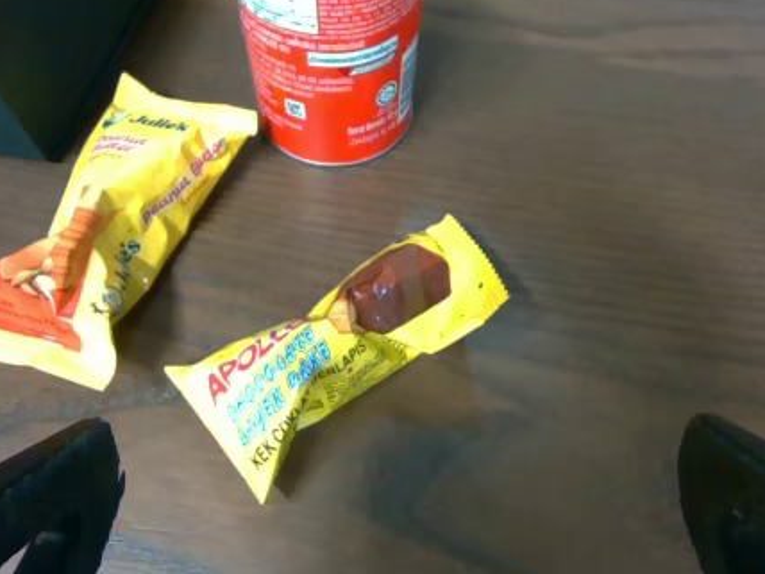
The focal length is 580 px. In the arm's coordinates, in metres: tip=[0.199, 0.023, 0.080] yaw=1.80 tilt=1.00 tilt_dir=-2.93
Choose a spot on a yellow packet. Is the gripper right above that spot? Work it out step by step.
Yellow packet: pixel (27, 315)
Where the gripper would land: (377, 532)
Offset right in the picture ≈ -0.108 m
Offset up in the picture ≈ 0.055 m
Picture right, in the arm's axes = (cos(yaw), sin(yaw)) = (cos(1.80), sin(1.80)) = (-0.227, 0.974)
Picture up, in the arm's axes = (-sin(yaw), cos(yaw)) = (-0.974, -0.227)
Move = offset right × picture right + offset up × picture up = -0.108 × (-0.227, 0.974) + 0.055 × (-0.974, -0.227) = (-0.029, -0.118) m
New position = tip + move = (0.199, 0.023) + (-0.029, -0.118) = (0.170, -0.095) m
Length of the move = √((-0.029)² + (-0.118)²) = 0.122 m
Lined up (within 0.02 m)? 0.122 ≥ 0.02, so no
